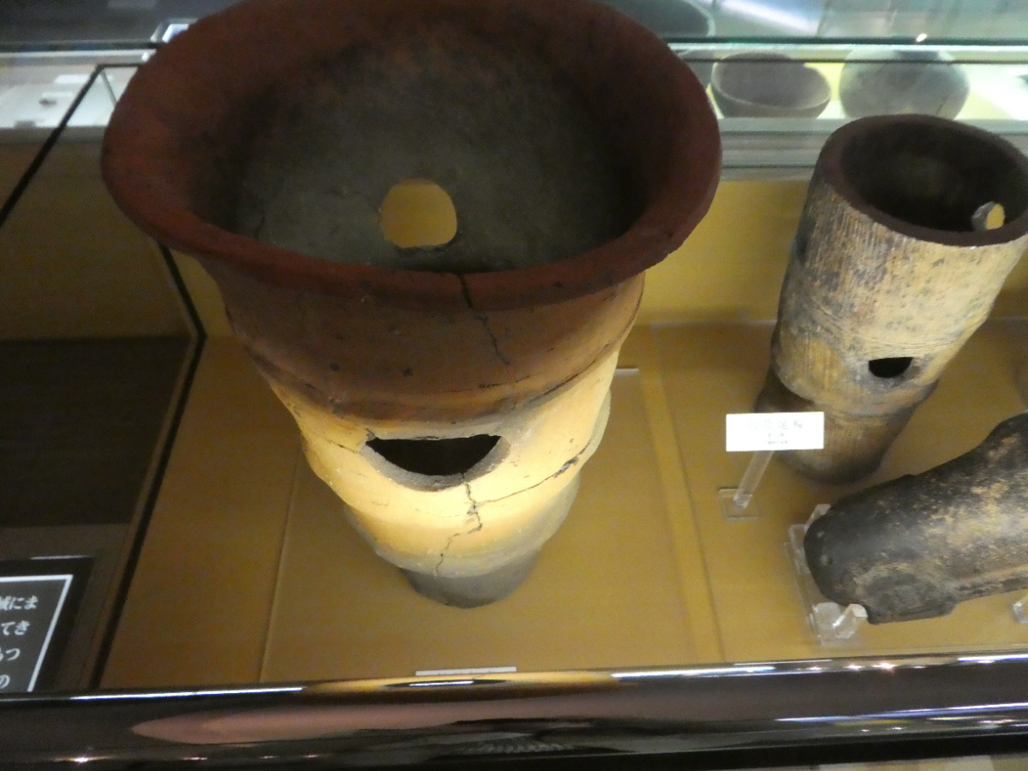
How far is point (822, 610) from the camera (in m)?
0.758
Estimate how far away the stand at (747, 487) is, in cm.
81.5
